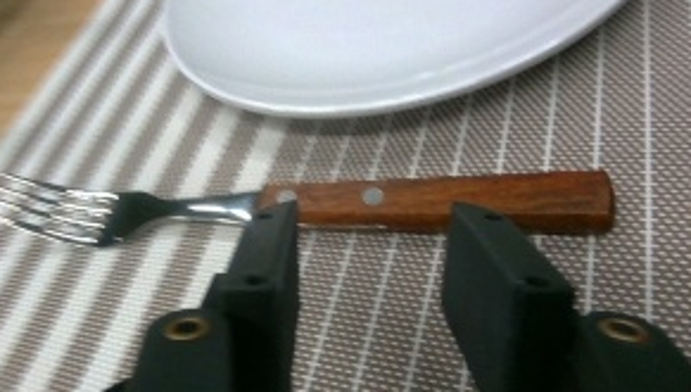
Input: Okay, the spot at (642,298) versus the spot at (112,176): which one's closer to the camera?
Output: spot at (642,298)
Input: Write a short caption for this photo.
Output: Gripper near a wooden-handled fork
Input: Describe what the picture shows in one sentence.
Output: Two black gripper fingers are open near a fork with a brown wooden handle, which lies on a striped grey-brown and white woven mat below the edge of a white plate.
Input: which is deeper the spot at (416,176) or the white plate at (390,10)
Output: white plate at (390,10)
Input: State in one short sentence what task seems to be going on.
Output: A gripper appears to be reaching to pick up or set down a fork beside a plate.
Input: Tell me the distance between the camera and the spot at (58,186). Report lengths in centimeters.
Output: 20.5
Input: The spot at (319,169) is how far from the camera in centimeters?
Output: 17.2
